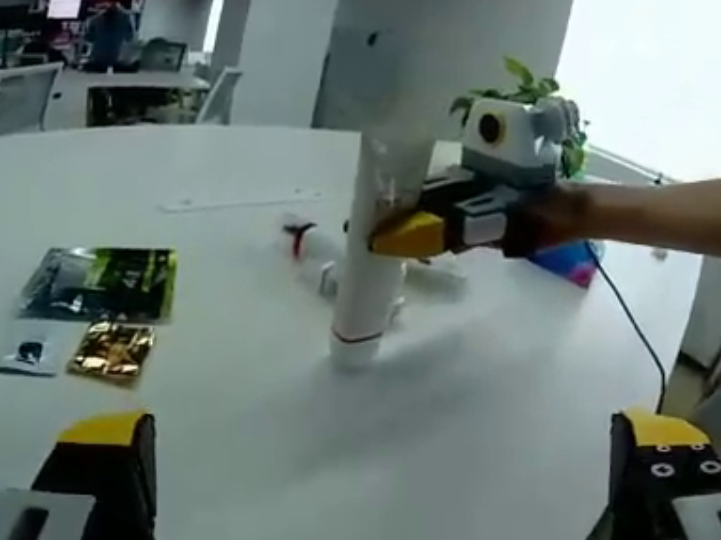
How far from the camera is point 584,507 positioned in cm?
21.6

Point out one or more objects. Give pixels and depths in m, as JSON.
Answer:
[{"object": "tall white plastic tube", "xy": [368, 254], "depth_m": 0.270}, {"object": "white round table", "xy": [247, 484], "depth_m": 0.208}]

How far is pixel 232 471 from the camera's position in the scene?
0.213 metres

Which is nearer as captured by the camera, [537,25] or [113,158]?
[113,158]

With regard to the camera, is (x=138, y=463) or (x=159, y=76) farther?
(x=159, y=76)

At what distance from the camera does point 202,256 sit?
0.421 metres

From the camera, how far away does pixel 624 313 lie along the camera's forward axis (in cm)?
50.0

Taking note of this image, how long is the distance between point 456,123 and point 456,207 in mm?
2848

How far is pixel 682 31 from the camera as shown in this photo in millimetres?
1435

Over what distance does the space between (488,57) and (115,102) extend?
3.223 metres

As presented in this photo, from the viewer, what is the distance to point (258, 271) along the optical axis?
1.377ft

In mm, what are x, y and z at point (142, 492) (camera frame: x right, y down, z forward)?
(-51, 52, 72)

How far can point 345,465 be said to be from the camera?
236 millimetres

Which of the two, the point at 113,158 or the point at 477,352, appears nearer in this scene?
the point at 477,352

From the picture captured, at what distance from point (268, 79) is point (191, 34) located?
3698 mm

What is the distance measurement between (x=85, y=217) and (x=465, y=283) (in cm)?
50.9

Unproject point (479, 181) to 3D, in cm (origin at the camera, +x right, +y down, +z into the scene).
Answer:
(9.7, -7.2, 31.0)

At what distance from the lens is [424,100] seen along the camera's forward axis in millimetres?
3014
